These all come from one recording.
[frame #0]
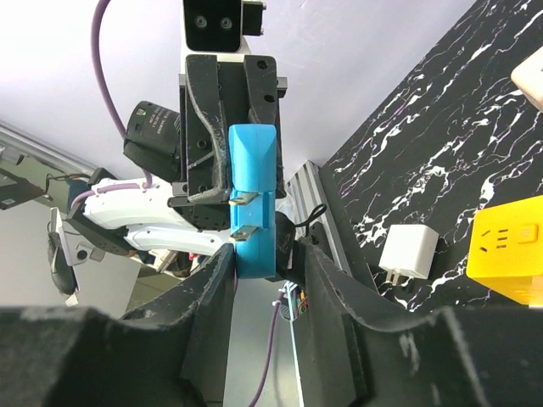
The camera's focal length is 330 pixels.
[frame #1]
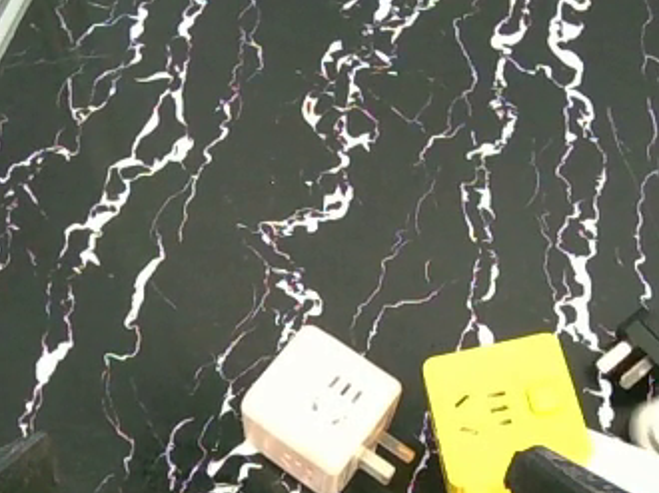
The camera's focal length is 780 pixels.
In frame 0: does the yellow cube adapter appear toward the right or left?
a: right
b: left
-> a: right
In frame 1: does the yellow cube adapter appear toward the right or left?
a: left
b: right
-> b: right
